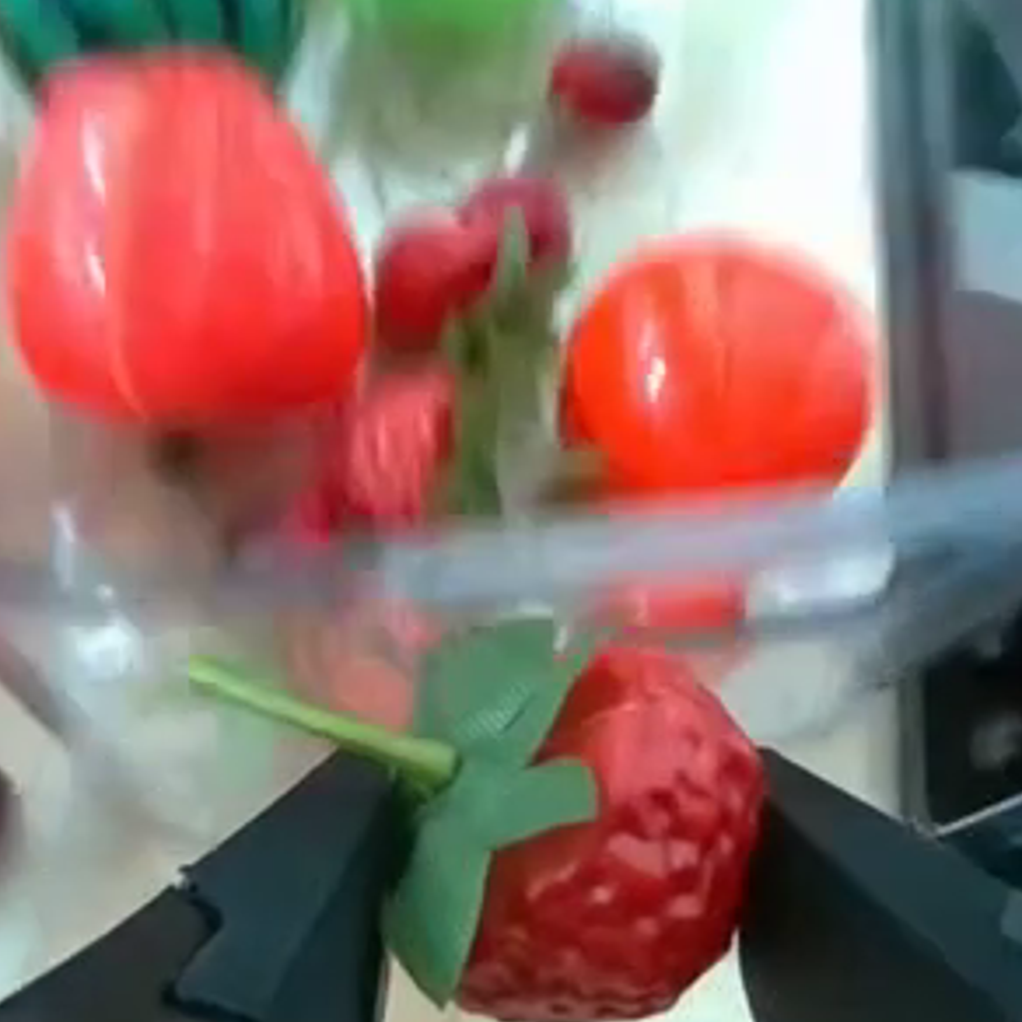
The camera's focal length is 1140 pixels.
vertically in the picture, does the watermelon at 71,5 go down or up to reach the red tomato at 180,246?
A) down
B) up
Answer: A) down
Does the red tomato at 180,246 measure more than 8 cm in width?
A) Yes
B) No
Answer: B) No
